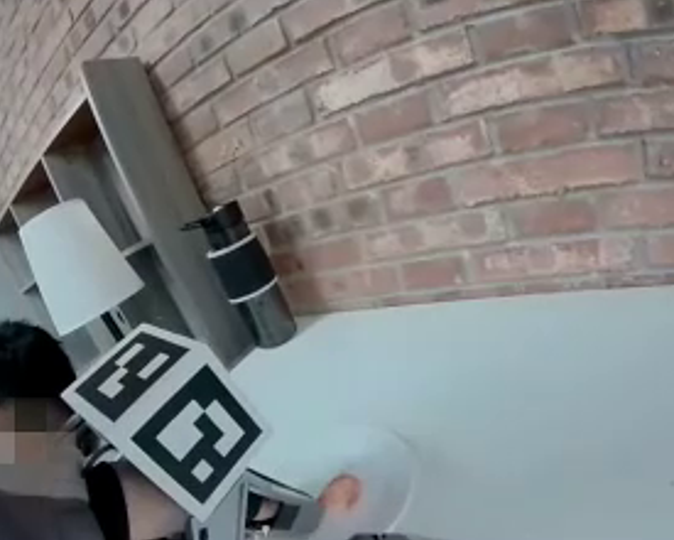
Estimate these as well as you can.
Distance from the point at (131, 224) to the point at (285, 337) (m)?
0.499 metres
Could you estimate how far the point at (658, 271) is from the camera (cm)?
40.2 centimetres
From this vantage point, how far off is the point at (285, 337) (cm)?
65.5 centimetres
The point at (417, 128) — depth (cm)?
50.3 centimetres
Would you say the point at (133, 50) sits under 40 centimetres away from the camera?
no
